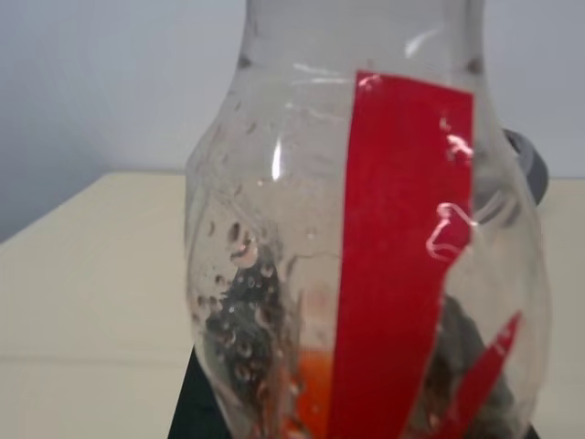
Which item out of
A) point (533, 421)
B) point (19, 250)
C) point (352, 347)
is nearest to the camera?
point (352, 347)

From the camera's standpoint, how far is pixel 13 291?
352mm

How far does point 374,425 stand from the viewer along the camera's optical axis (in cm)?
6.8

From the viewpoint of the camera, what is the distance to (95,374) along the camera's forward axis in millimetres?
257

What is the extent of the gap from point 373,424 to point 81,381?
25.6 centimetres

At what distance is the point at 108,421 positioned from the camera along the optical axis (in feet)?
0.730

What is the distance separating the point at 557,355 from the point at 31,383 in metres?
0.374

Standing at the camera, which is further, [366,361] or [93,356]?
[93,356]

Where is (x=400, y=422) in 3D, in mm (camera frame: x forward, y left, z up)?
(72, -21, -40)

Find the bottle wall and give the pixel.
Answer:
(275, 238)

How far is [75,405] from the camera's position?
0.233 meters

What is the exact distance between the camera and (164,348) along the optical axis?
0.910 ft

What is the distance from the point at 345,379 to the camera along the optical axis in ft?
0.259

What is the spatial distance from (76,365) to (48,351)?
3.3 cm

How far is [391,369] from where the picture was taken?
95 millimetres

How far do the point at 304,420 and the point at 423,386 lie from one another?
1.54 inches

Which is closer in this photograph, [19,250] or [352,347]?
[352,347]

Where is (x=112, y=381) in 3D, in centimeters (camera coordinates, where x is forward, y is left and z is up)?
(25.0, 12.6, -11.2)
